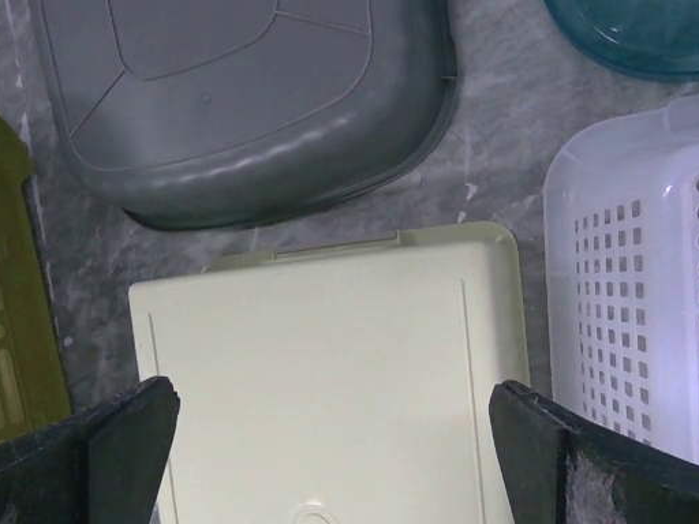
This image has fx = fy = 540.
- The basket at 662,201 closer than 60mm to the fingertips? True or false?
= False.
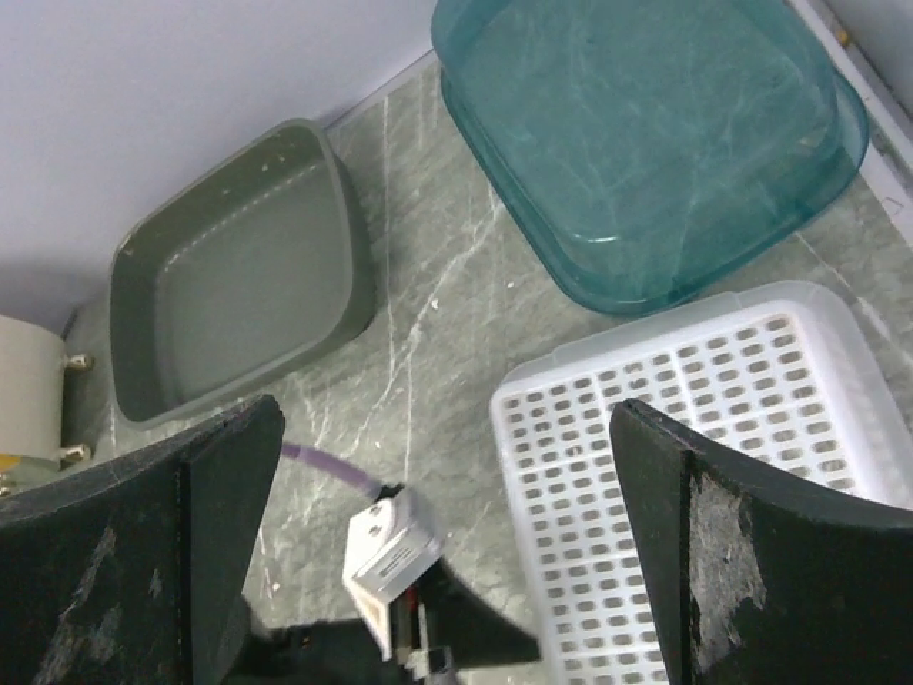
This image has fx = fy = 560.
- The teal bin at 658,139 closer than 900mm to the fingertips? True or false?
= True.
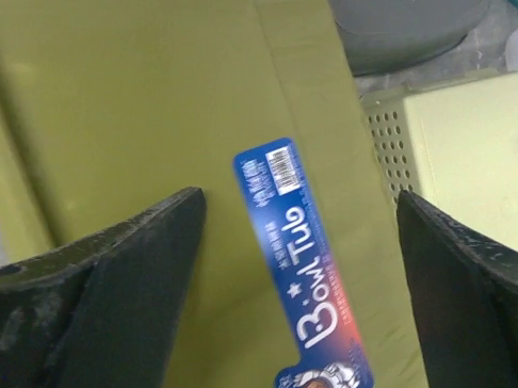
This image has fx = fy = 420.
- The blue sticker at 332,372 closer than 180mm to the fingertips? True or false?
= True.
